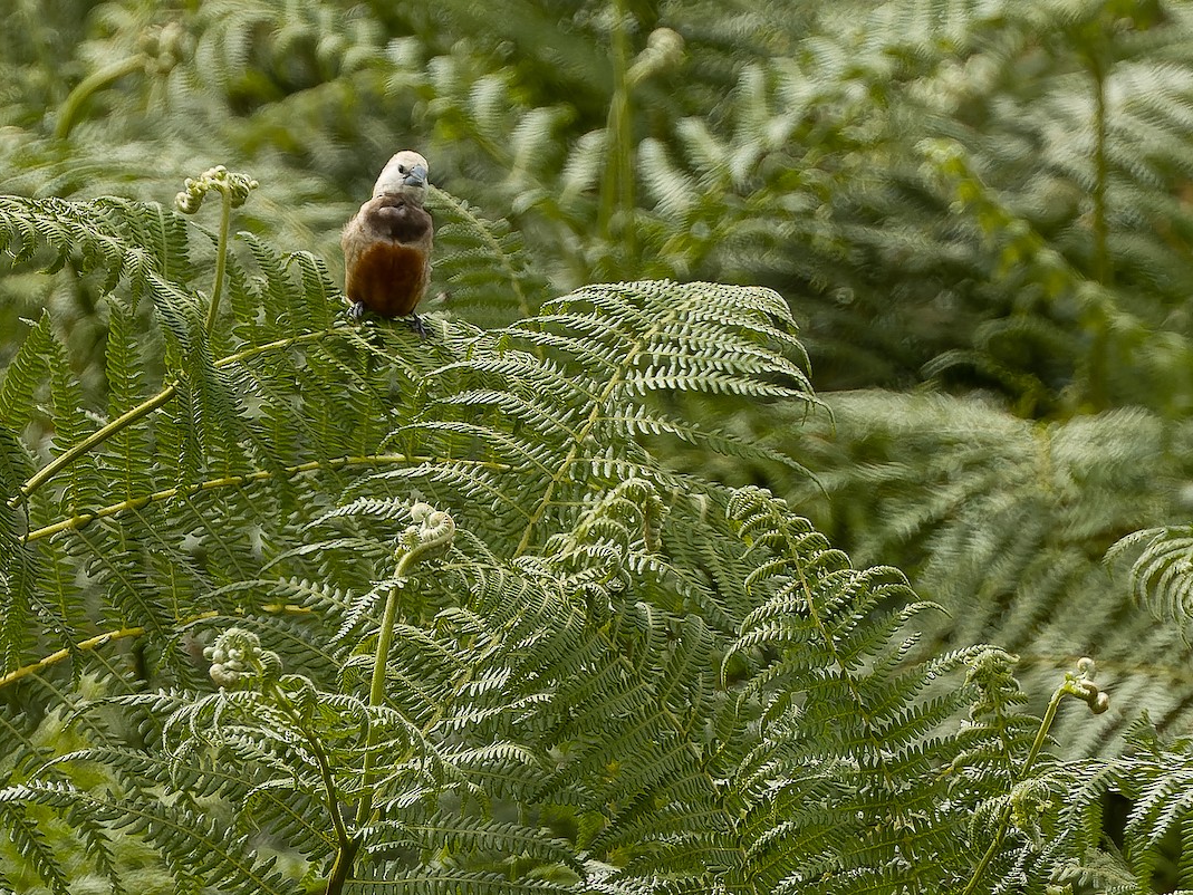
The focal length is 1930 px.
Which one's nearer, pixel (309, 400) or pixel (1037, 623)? pixel (309, 400)
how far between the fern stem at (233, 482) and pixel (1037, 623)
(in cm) 59.5
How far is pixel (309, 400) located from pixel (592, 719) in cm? 24.9
